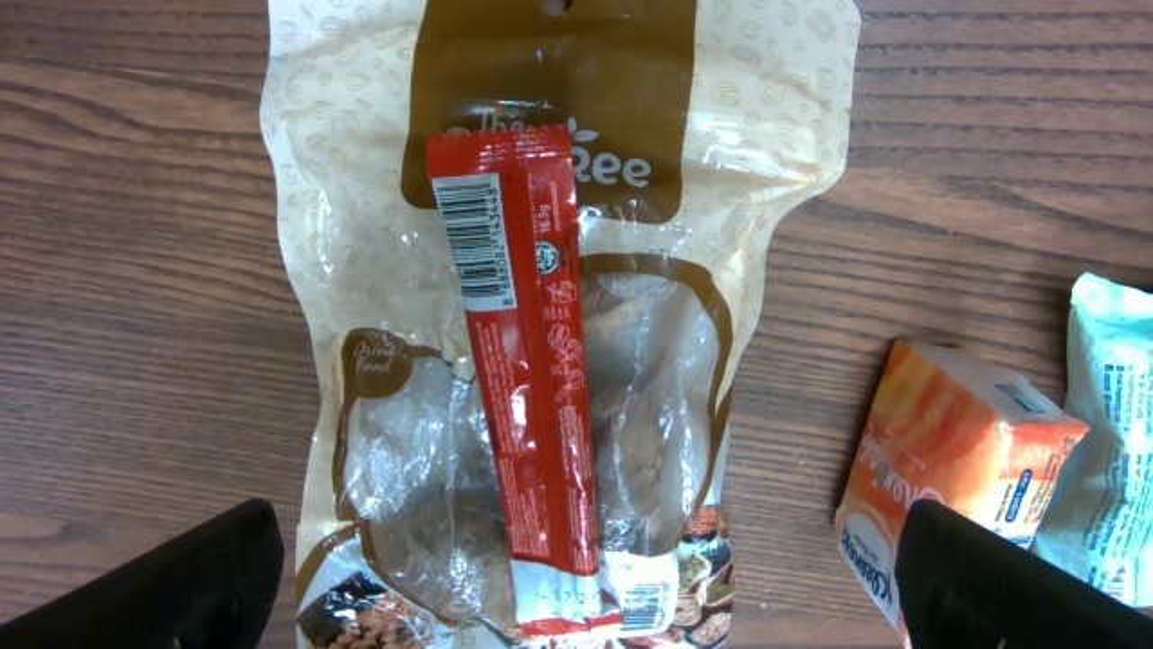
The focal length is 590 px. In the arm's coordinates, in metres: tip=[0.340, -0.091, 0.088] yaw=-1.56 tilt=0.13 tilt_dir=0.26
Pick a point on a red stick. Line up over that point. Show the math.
Red stick: pixel (532, 381)
Going straight down, the gripper lands at: (583, 384)
Error right in the image ≈ -0.013 m
Error up in the image ≈ 0.000 m
Image right, in the arm's axes = (cos(yaw), sin(yaw)) = (cos(-1.56), sin(-1.56)) = (0.011, -1.000)
Image up, in the arm's axes = (-sin(yaw), cos(yaw)) = (1.000, 0.011)
Move = error right × image right + error up × image up = -0.013 × (0.011, -1.000) + 0.000 × (1.000, 0.011) = (0.000, 0.013) m
New position = tip + move = (0.340, -0.091) + (0.000, 0.013) = (0.340, -0.078) m
Distance to move = √(0.000² + 0.013²) = 0.013 m
Already lined up (within 0.02 m)? 0.013 < 0.02, so yes
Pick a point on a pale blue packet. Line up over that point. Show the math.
Pale blue packet: pixel (1117, 415)
Going straight down, the gripper lands at: (583, 384)
Error right in the image ≈ 0.146 m
Error up in the image ≈ -0.010 m
Image right, in the arm's axes = (cos(yaw), sin(yaw)) = (cos(-1.56), sin(-1.56)) = (0.011, -1.000)
Image up, in the arm's axes = (-sin(yaw), cos(yaw)) = (1.000, 0.011)
Move = error right × image right + error up × image up = 0.146 × (0.011, -1.000) + (-0.010) × (1.000, 0.011) = (-0.008, -0.146) m
New position = tip + move = (0.340, -0.091) + (-0.008, -0.146) = (0.332, -0.237) m
Distance to move = √((-0.008)² + (-0.146)²) = 0.146 m
Already lined up (within 0.02 m)? 0.146 ≥ 0.02, so no
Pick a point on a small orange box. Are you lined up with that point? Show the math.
Small orange box: pixel (955, 471)
Going straight down, the gripper lands at: (583, 384)
Error right in the image ≈ 0.094 m
Error up in the image ≈ -0.017 m
Image right, in the arm's axes = (cos(yaw), sin(yaw)) = (cos(-1.56), sin(-1.56)) = (0.011, -1.000)
Image up, in the arm's axes = (-sin(yaw), cos(yaw)) = (1.000, 0.011)
Move = error right × image right + error up × image up = 0.094 × (0.011, -1.000) + (-0.017) × (1.000, 0.011) = (-0.016, -0.094) m
New position = tip + move = (0.340, -0.091) + (-0.016, -0.094) = (0.324, -0.185) m
Distance to move = √((-0.016)² + (-0.094)²) = 0.095 m
Lined up (within 0.02 m)? 0.095 ≥ 0.02, so no
